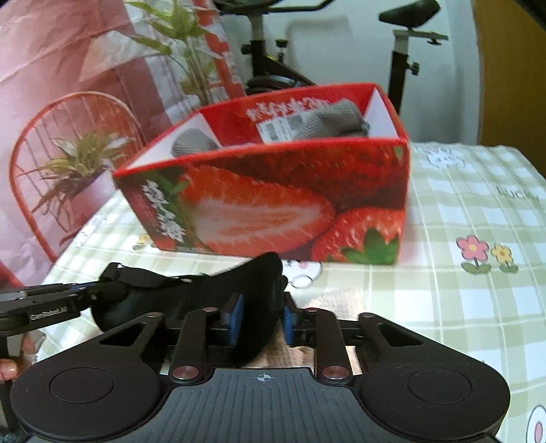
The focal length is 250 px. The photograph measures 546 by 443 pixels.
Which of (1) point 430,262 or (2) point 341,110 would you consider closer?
(1) point 430,262

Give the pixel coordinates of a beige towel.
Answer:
[334,303]

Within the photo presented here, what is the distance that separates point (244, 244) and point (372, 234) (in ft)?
0.428

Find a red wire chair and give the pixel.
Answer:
[13,154]

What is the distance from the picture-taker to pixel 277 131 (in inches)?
15.36

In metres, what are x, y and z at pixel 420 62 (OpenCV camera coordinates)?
(0.707, -0.781, 0.756)

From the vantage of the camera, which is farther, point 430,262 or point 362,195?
point 430,262

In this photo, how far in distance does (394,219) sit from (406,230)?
0.081 metres

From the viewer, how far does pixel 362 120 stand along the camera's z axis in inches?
10.31

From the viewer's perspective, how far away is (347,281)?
0.229 m

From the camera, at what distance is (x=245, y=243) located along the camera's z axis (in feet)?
0.877

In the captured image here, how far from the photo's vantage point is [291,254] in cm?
25.6

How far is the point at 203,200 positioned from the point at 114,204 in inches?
15.77

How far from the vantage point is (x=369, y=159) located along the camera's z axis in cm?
15.9

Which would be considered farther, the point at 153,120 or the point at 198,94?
the point at 198,94

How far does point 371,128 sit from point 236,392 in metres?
0.302

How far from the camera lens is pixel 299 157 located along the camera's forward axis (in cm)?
17.7

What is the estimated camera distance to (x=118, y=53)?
1.611 ft

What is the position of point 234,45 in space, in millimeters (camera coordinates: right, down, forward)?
(-124, -887, 918)
